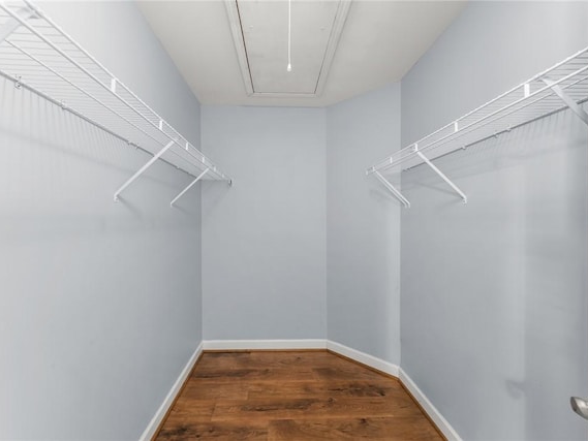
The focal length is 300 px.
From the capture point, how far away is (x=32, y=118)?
864 mm

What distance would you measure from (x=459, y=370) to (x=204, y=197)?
92.6 inches

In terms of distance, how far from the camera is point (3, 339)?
78 centimetres

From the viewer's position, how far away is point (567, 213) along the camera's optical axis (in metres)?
1.04

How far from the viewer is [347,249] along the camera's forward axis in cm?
269

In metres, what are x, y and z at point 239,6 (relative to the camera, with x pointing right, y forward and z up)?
(-0.28, 1.51, 1.10)

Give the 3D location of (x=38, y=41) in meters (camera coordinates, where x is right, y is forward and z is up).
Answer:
(-0.72, 0.82, 0.51)

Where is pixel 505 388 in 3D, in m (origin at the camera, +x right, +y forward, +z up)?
(0.92, 1.31, -0.73)

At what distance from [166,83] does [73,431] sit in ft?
6.24

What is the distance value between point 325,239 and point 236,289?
992 millimetres

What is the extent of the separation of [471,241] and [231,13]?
5.64 ft

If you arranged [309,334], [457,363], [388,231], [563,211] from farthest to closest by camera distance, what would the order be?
[309,334] → [388,231] → [457,363] → [563,211]

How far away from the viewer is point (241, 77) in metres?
2.29

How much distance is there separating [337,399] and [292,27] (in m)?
2.41

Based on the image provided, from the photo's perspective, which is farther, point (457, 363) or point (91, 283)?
point (457, 363)

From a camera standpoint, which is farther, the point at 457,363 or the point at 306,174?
the point at 306,174

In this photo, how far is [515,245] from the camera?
1.27 meters

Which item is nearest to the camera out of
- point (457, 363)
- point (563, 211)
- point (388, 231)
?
point (563, 211)

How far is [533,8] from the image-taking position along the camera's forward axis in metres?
1.17

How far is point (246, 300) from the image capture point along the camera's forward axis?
285 centimetres

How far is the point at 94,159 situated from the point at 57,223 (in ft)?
1.08

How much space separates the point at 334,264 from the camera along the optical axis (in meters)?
2.81

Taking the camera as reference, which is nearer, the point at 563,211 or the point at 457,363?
the point at 563,211
